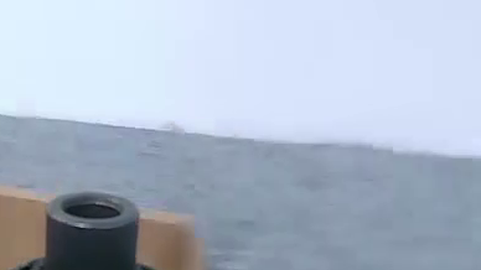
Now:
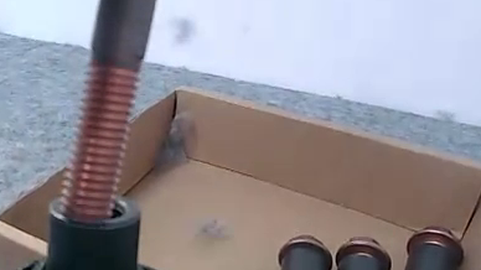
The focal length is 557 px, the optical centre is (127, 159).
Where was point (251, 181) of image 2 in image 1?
out of view
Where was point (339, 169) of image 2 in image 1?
[33, 239]
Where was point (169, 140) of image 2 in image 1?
out of view
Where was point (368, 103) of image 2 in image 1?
[97, 121]
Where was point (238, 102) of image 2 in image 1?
out of view
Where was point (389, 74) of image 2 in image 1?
[110, 89]
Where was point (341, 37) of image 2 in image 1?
[52, 55]
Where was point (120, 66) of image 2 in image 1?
moved
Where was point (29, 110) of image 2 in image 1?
out of view
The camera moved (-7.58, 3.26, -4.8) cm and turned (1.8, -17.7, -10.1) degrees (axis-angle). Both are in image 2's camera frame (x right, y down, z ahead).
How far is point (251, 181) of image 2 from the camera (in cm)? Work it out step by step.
In image 1: out of view, so can't triangulate
Depth ≈ 29.2 cm
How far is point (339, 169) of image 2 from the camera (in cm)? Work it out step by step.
In image 1: (33, 239)
Lens distortion: small
With the camera's turn undone = (33, 239) rotated by (-1.8, 17.7, 10.1) degrees = (191, 254)
Disparity in x = 191 - 339 = -148 px
Pixels from centre = 191 - 127 = 64 px
Depth = (focal length · move right - pixels from centre · move ahead) / disparity = (557 · (-7.58) - 64 · (-4.8)) / (-148) = (-4222.06 - (-307.2)) / (-148) = -3914.86 / (-148) = 26.5 cm
